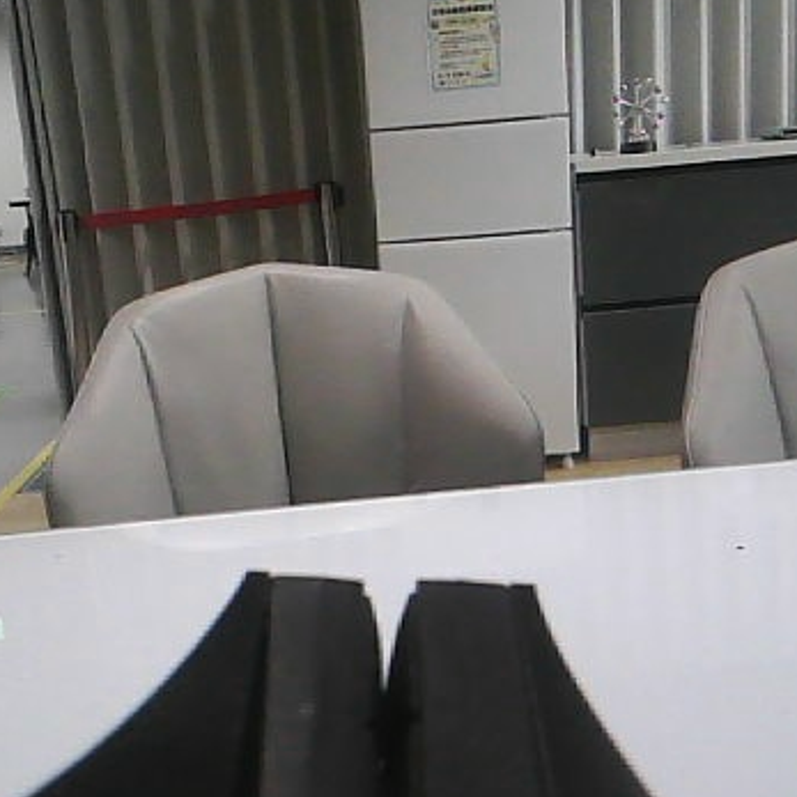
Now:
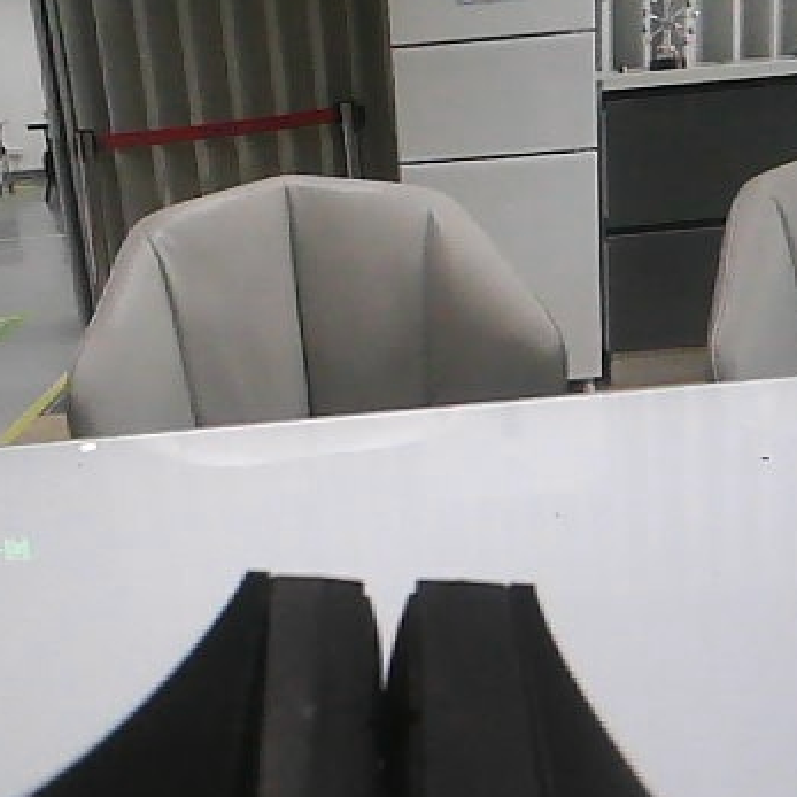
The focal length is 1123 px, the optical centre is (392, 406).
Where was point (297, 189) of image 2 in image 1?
[277, 277]
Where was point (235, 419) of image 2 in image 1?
[215, 503]
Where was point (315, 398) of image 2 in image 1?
[296, 485]
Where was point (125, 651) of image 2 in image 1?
hidden
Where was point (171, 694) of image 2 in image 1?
on the gripper
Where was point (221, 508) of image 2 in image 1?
[202, 600]
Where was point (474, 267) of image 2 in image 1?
[452, 353]
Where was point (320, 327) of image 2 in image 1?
[300, 411]
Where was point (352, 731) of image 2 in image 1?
on the gripper
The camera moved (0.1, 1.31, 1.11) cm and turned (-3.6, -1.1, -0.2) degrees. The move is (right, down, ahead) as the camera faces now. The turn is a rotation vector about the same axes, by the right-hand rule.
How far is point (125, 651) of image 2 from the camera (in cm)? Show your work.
Match in image 1: hidden, so can't triangulate
Depth by eye ≈ 57.0 cm
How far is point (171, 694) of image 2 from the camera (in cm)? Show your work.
Match in image 1: it moves with the camera, so can't triangulate
Depth by eye ≈ 9.1 cm
